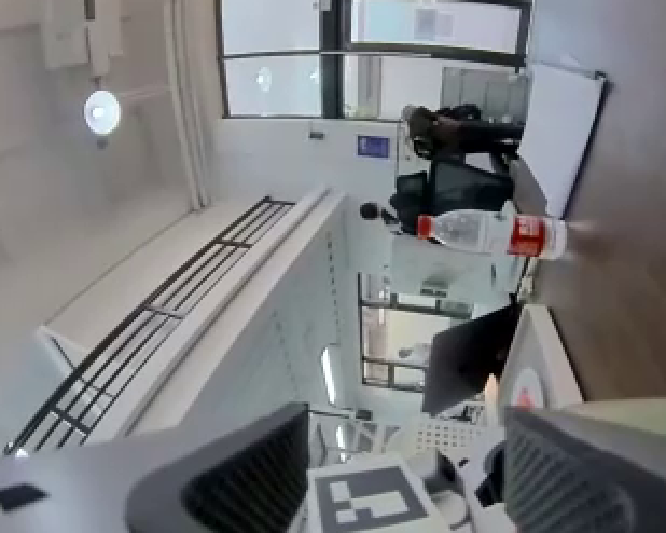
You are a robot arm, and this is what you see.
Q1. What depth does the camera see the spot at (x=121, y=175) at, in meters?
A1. 4.47

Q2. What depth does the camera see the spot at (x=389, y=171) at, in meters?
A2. 4.18

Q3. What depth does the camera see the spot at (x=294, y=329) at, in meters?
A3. 4.21

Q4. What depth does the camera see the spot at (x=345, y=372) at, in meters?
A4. 6.45

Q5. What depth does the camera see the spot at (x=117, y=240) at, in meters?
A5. 4.30

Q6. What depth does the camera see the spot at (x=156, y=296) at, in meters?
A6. 3.33

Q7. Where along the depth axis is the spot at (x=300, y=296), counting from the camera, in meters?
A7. 4.28

